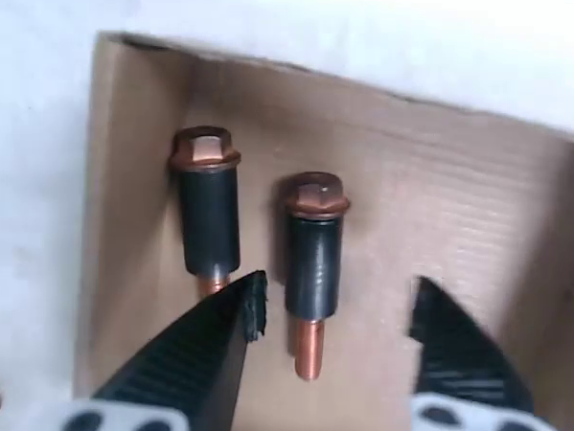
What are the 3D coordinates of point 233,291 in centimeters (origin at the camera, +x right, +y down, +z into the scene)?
(-1.5, 2.1, 11.7)

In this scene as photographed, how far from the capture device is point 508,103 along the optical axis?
0.13 metres

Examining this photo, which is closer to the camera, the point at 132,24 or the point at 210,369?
the point at 210,369

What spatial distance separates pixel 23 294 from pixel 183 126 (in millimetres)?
91

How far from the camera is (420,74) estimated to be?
0.13m

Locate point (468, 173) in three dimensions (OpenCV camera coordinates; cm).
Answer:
(5.9, -1.3, 13.9)

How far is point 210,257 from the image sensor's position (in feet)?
0.45

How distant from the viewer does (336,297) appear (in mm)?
146

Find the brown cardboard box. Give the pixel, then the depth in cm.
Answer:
(480,218), 14.5 cm

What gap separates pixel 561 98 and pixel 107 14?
13.6cm

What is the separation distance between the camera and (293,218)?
0.438ft

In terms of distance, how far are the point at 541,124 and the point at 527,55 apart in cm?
2.2

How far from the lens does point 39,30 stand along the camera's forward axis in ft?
0.42

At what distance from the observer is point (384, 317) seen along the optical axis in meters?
0.16

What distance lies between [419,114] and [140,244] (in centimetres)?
9.4

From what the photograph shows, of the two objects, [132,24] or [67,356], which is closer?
[132,24]

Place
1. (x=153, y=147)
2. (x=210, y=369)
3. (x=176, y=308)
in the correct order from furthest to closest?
(x=176, y=308)
(x=153, y=147)
(x=210, y=369)

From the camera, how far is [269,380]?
173 mm
